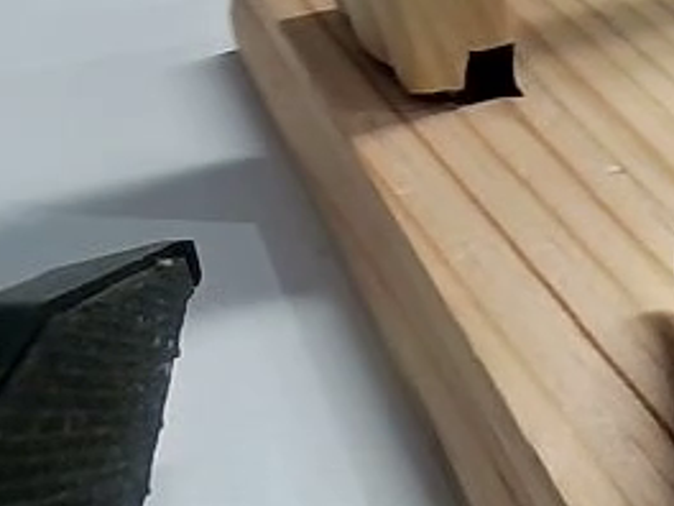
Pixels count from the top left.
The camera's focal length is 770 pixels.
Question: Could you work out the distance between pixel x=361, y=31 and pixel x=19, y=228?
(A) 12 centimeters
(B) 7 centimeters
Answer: (B)

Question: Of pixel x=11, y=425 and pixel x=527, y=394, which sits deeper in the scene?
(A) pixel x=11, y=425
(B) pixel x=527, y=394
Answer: (B)

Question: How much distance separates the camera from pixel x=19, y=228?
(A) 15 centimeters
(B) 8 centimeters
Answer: (A)

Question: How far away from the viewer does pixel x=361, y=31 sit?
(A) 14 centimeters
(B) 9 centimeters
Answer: (A)

